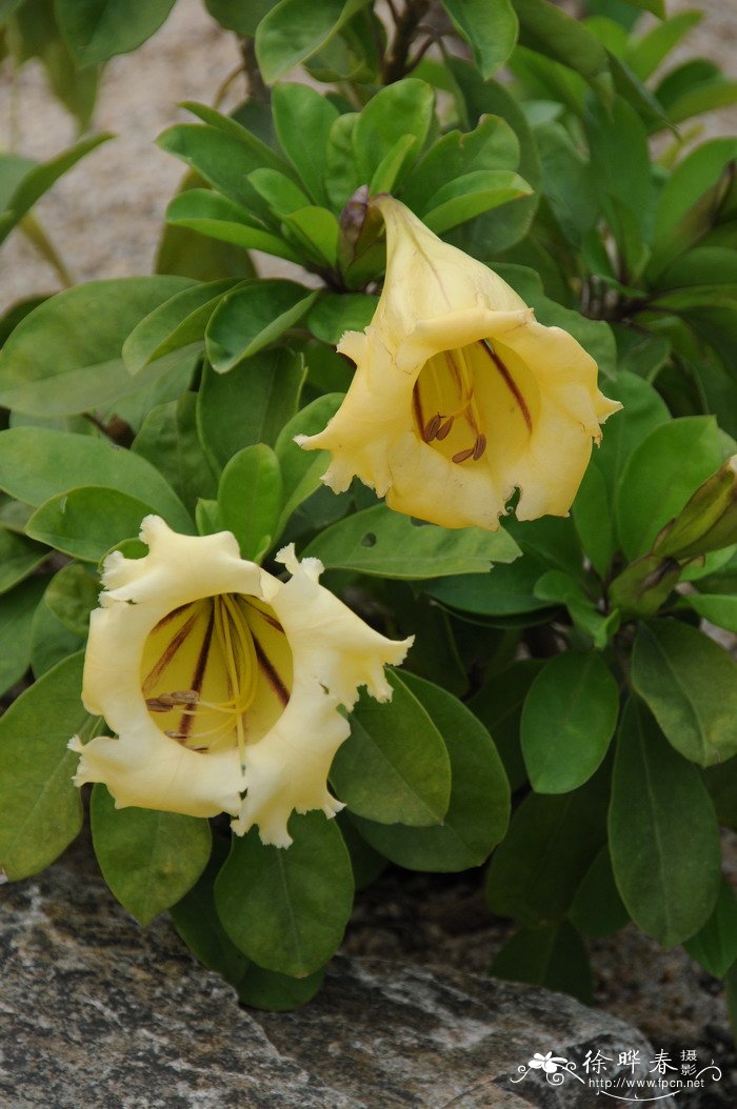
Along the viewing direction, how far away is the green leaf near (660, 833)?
90.3cm
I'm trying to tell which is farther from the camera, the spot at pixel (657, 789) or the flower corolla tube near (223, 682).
the spot at pixel (657, 789)
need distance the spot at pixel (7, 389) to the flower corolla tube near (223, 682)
18.8cm
